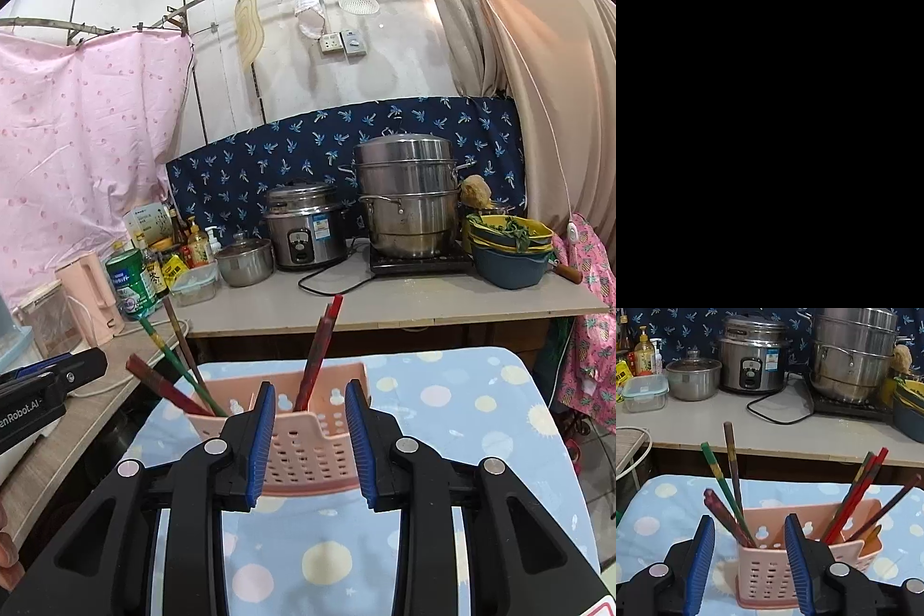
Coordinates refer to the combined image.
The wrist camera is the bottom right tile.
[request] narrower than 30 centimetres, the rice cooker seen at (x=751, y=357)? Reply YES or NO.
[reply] YES
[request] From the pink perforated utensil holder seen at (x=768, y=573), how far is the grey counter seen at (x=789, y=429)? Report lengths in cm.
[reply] They're about 47.8 centimetres apart.
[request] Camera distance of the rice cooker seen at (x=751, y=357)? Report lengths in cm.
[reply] Its depth is about 78.7 centimetres.
